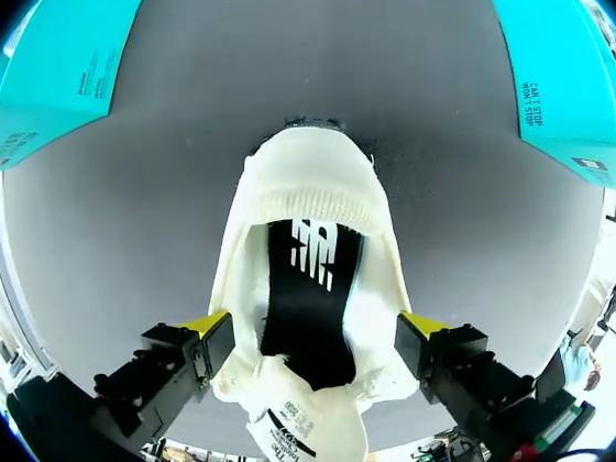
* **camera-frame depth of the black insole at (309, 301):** 6.0 inches.
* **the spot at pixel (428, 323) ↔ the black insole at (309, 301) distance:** 3.3 inches.
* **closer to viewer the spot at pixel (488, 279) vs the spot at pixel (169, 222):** The spot at pixel (169, 222).
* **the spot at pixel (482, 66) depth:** 5.5 inches.
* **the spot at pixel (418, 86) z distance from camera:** 5.9 inches.
